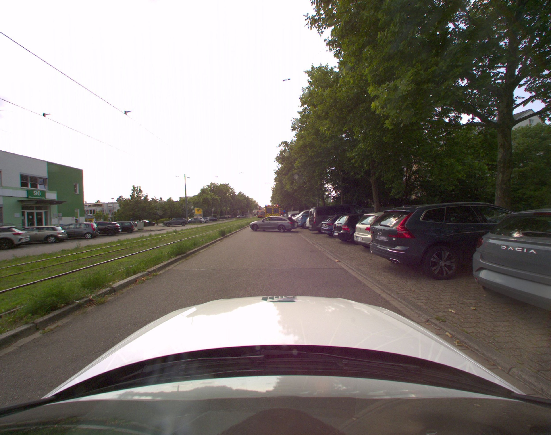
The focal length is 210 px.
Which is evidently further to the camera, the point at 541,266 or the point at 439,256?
the point at 439,256

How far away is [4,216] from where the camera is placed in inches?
922

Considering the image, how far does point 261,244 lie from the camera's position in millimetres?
11303

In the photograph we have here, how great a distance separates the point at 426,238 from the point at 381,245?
0.99 meters

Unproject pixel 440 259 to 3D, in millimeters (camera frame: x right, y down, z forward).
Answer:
(3472, 870, 4514)

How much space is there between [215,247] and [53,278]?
5425mm

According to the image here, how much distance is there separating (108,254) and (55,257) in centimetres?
174

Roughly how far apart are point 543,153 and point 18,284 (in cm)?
4025

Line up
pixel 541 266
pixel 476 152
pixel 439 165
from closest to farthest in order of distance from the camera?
pixel 541 266, pixel 476 152, pixel 439 165

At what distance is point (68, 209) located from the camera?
30.7m

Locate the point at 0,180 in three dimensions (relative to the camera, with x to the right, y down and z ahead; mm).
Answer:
(-29744, -3993, 23280)

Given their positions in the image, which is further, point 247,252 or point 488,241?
point 247,252

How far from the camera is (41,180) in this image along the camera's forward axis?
2975 cm

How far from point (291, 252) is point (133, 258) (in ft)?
19.6

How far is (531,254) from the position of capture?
2.62m

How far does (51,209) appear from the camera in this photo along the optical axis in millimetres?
28451

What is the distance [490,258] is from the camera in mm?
3147

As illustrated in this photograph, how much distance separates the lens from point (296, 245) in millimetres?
10750

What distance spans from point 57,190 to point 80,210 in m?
4.30

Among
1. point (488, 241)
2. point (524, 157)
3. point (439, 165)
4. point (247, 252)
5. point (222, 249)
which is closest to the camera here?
point (488, 241)

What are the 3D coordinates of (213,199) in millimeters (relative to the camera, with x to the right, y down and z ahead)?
(-17238, -5065, 60025)

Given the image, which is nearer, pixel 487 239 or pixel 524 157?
pixel 487 239

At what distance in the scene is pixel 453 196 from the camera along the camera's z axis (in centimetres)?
2825
